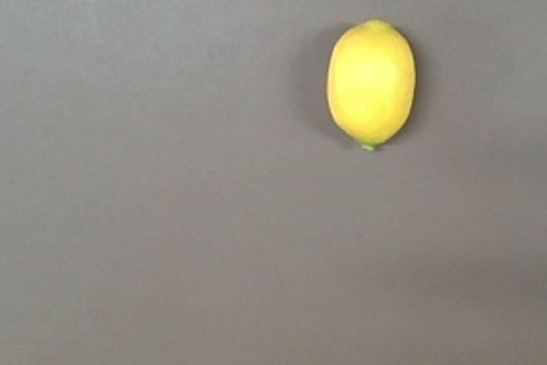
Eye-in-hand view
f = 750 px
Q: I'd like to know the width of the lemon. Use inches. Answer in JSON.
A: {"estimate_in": 2.4}
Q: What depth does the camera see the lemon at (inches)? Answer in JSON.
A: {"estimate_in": 20.2}
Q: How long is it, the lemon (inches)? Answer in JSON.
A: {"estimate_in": 3.6}
